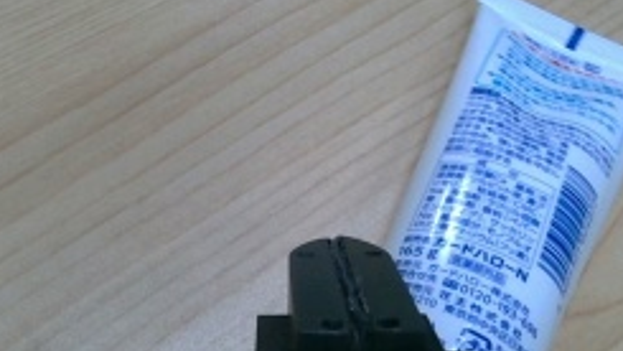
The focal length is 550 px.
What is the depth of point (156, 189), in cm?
15.3
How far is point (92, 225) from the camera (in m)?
0.149
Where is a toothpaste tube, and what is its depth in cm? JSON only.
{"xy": [555, 92], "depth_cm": 14.8}
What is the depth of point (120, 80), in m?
0.166
